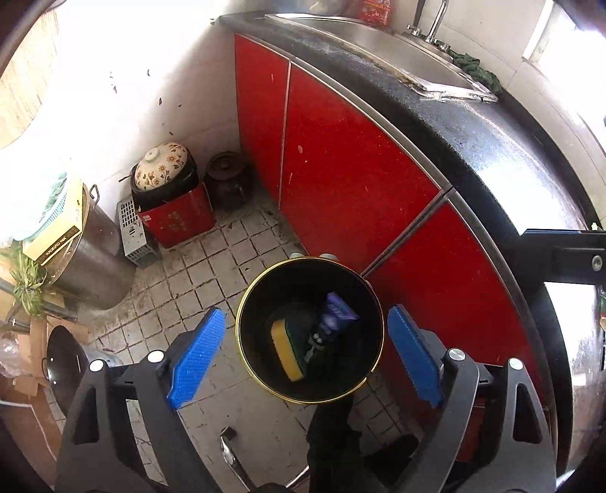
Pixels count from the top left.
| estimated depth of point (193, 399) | 25 inches. |
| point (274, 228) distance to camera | 39 inches. |
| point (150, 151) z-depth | 26 inches. |
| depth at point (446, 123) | 8 inches. |
